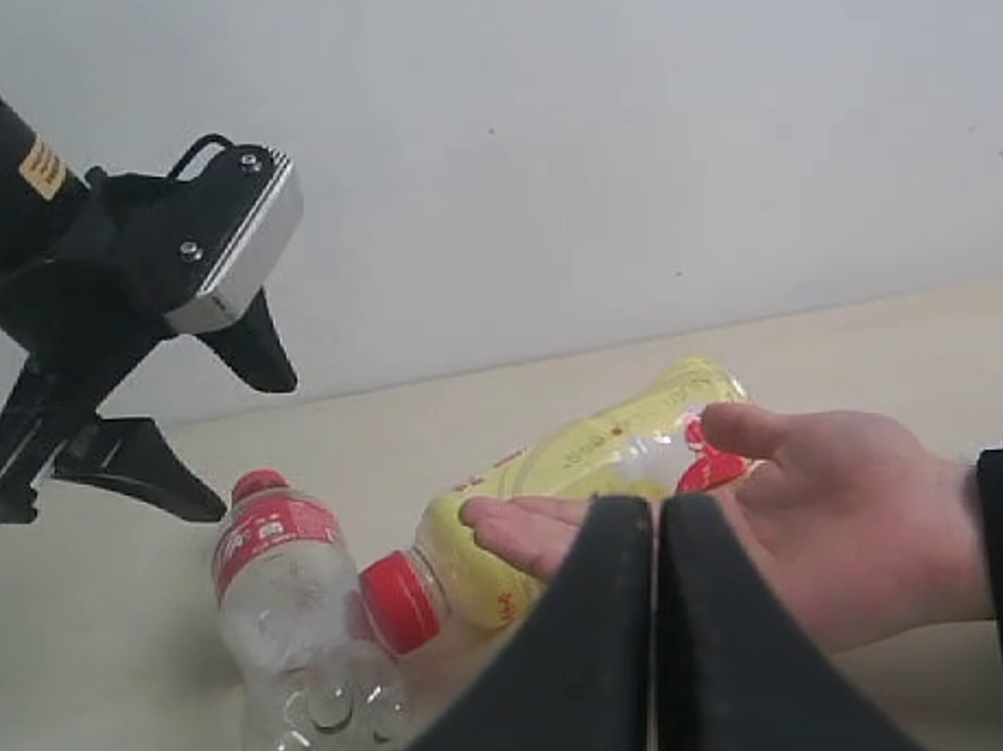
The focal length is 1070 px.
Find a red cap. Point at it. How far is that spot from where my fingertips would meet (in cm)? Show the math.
Where the fingertips would meet: at (645, 561), depth ≈ 12.0 cm
Red cap: at (403, 612), depth ≈ 45.8 cm
Forward = object depth - fingertip depth = 45.8 - 12.0 = 33.8 cm
Right of the fingertips ≈ -10.4 cm
Down from the fingertips ≈ 11.1 cm
Total distance = √(forward² + right² + down²) = √(33.8² + (-10.4)² + 11.1²) = 37.1 cm
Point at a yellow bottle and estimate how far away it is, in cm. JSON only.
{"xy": [641, 448], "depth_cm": 50.2}
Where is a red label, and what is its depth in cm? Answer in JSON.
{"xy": [267, 522], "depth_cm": 50.1}
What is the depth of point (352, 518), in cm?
61.1
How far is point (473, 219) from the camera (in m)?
0.699
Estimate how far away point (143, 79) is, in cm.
68.6
